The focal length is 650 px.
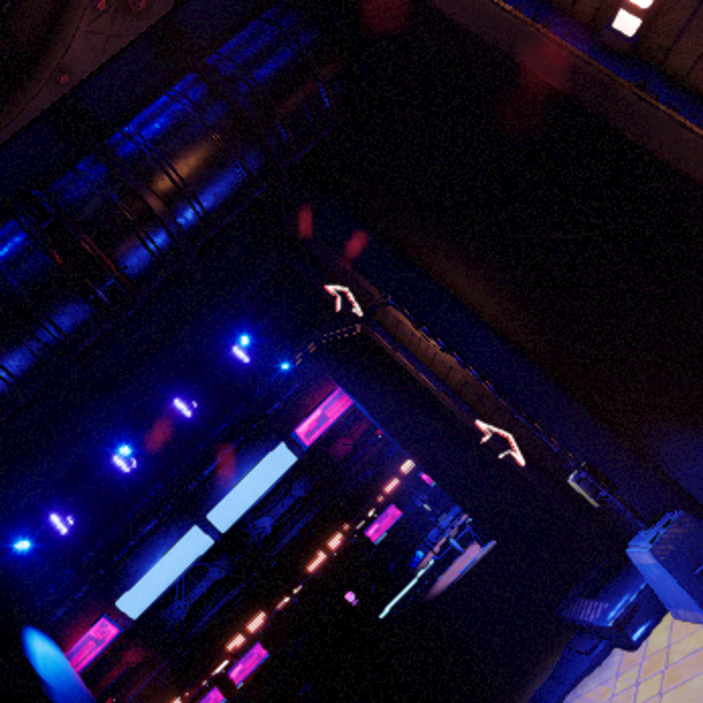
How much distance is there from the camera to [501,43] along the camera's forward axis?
496 centimetres

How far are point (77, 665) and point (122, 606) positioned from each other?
115 inches

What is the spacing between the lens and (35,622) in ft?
76.7

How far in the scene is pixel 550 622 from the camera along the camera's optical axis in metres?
13.2

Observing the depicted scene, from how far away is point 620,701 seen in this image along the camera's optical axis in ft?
28.6

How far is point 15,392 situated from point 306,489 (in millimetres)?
22912

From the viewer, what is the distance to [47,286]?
21.9ft

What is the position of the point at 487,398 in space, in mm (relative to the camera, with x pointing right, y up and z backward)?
(2248, -780, -11632)

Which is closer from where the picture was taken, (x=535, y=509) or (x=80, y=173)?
(x=80, y=173)

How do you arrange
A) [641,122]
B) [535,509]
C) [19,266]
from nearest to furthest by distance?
[641,122]
[19,266]
[535,509]

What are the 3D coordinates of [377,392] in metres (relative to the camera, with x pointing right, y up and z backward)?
(0.70, -1.27, -21.32)

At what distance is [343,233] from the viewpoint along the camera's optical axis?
1126cm

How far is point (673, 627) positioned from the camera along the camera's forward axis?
9.21 metres

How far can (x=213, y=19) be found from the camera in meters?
7.87

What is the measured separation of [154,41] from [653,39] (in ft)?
17.5

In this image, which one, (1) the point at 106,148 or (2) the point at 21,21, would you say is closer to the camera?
(2) the point at 21,21

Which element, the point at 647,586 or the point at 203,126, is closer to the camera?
the point at 203,126

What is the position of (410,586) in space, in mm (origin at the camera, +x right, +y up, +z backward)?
(2916, -12791, -36730)

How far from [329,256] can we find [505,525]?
13426 millimetres

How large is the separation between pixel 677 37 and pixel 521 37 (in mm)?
1010

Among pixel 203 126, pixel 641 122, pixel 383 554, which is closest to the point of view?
pixel 641 122

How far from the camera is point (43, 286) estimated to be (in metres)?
6.64

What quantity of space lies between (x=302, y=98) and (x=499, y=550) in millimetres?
19287
